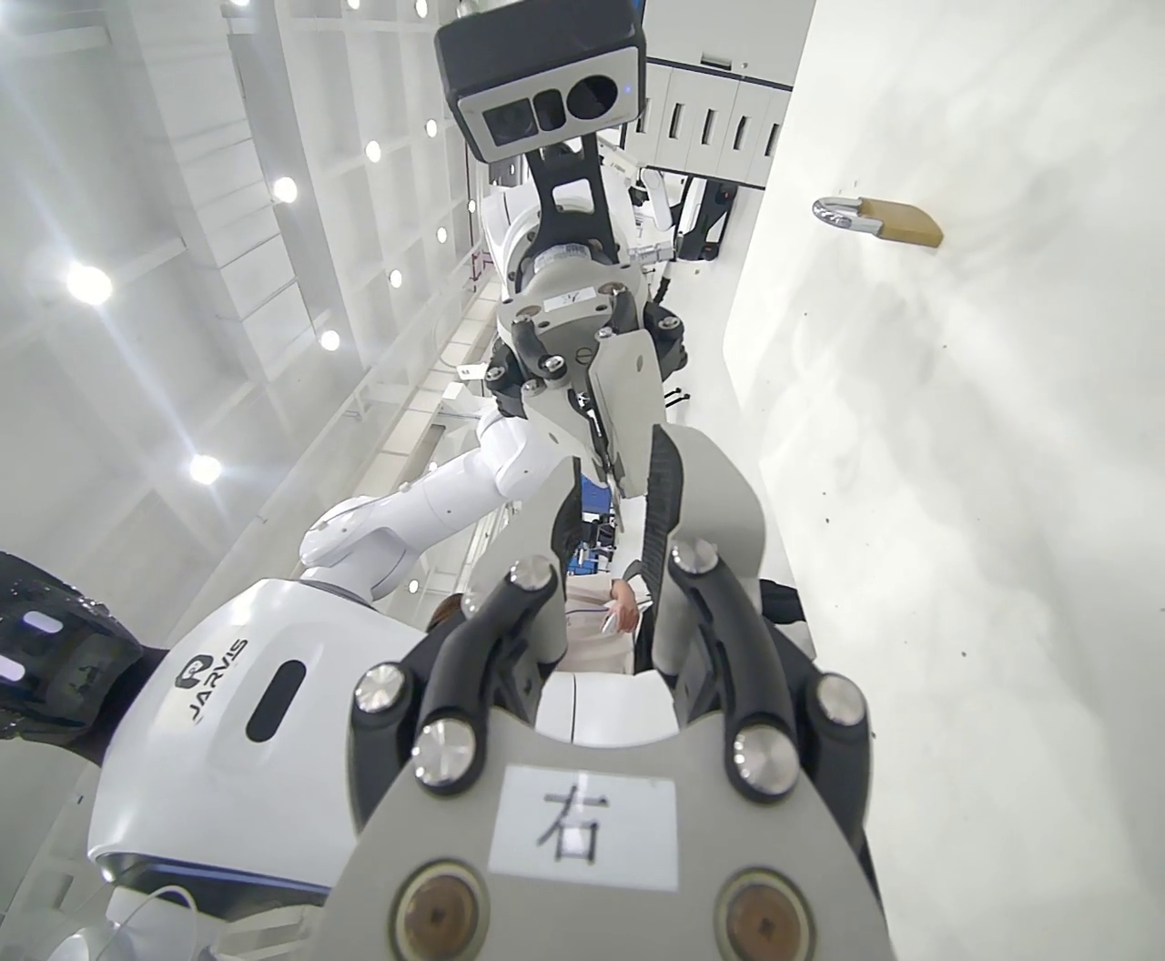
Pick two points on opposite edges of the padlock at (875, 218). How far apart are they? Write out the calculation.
Real size: about 6.7 cm
Opposite edges: (811, 208), (940, 229)
Apparent size = sqrt((940 - 811)^2 + (229 - 208)^2) = 131 px
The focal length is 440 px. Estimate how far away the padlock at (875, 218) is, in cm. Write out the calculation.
Depth = focal length * real size / apparent size = 440 * 6.7 / 131 = 22.5 cm
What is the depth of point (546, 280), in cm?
20.1
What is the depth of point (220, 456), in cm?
326.4
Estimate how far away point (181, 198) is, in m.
2.589
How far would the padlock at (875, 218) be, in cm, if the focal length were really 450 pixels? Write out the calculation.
Depth = focal length * real size / apparent size = 450 * 6.7 / 131 = 23.0 cm
